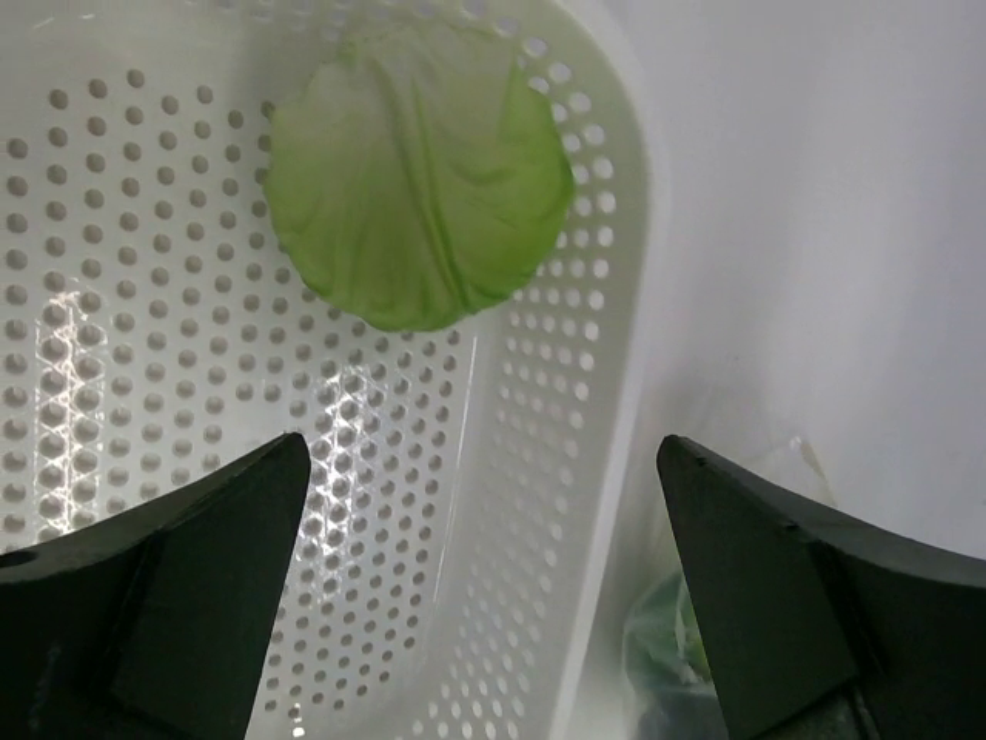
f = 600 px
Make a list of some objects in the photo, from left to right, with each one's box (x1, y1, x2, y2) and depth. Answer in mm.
white perforated basket: [0, 0, 664, 740], 295 mm
green cabbage leaf: [263, 20, 575, 330], 165 mm

